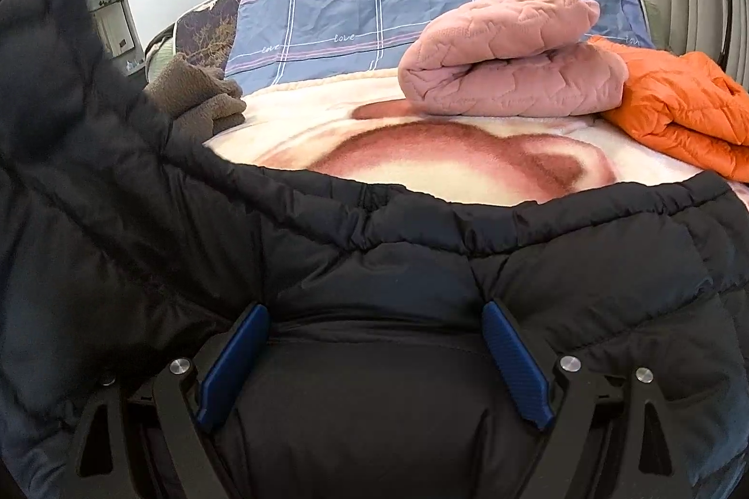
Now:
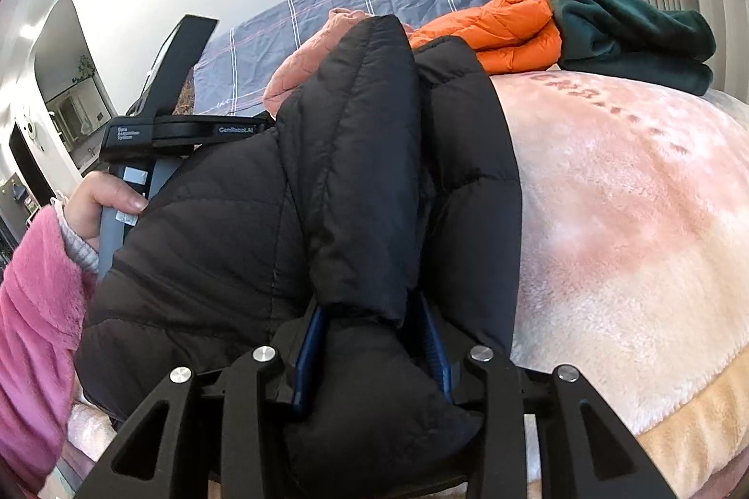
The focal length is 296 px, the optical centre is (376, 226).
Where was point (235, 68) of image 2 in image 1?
[291, 10]
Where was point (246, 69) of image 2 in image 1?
[305, 14]
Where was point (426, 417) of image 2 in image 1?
on the gripper
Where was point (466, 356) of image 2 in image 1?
on the gripper
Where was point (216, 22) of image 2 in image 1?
out of view
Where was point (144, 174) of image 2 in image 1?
out of view
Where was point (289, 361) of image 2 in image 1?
on the gripper
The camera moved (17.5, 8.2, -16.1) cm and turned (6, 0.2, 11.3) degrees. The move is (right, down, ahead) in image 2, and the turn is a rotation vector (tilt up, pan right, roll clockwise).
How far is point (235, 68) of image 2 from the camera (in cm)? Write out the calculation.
Match in image 1: (291, 10)
Lens distortion: too large to triangulate
Estimated depth ≈ 102.3 cm
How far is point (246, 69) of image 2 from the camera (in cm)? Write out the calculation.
Match in image 1: (305, 14)
Lens distortion: too large to triangulate
Estimated depth ≈ 101.6 cm
